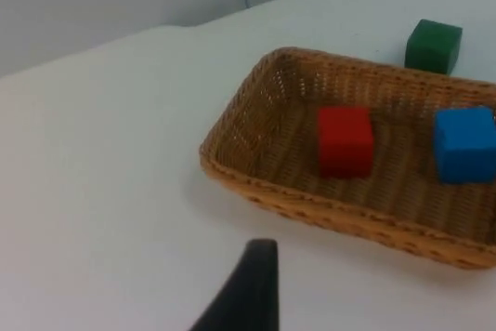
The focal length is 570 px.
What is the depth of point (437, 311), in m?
0.459
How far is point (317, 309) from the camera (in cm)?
46.6
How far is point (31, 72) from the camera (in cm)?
71.6
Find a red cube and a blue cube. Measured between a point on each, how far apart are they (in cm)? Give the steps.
Red cube: pixel (345, 133), depth ≈ 51.9 cm
Blue cube: pixel (466, 144), depth ≈ 50.0 cm
Difference in the image plane ≈ 10.4 cm
Depth difference = 51.9 − 50.0 = 1.9 cm
Straight-line distance = √(difference in the image plane² + depth difference²) = √(10.4² + 1.9²) = 10.6 cm
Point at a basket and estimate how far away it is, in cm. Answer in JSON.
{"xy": [260, 147], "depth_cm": 57.5}
